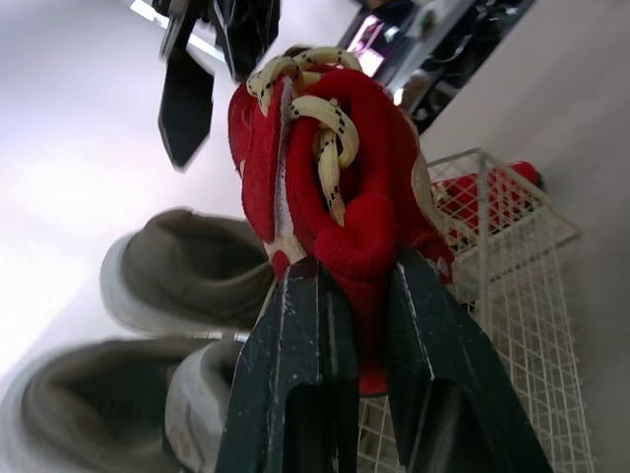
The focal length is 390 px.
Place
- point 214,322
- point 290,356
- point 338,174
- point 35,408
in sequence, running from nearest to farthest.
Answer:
point 290,356 < point 338,174 < point 35,408 < point 214,322

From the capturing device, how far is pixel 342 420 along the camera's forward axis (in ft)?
0.204

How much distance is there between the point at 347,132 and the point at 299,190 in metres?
0.019

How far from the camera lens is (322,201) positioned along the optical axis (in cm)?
9.3

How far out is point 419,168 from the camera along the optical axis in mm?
112

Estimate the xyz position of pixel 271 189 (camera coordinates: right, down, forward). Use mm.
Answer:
(-12, -12, 100)

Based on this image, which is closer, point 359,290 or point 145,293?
point 359,290

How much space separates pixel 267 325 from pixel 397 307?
0.023 metres

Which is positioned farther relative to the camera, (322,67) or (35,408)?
(35,408)

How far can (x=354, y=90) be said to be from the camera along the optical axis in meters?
0.105

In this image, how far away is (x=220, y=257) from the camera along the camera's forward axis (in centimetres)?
32.3

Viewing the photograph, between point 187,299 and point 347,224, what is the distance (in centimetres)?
24.5

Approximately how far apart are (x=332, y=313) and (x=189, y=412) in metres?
0.156

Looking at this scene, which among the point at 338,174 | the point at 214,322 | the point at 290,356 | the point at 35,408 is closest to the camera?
the point at 290,356

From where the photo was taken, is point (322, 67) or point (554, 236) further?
point (554, 236)

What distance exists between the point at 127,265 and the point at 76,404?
10.6 cm

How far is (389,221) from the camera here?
7.8cm

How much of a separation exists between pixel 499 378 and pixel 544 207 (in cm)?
34.5

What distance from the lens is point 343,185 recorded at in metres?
0.100

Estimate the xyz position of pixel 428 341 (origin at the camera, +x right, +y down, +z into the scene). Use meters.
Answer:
(0.017, 0.017, 0.060)

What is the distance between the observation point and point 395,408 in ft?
0.233

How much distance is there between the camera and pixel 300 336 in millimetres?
62

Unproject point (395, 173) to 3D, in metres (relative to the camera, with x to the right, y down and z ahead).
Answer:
(0.020, -0.016, 0.101)
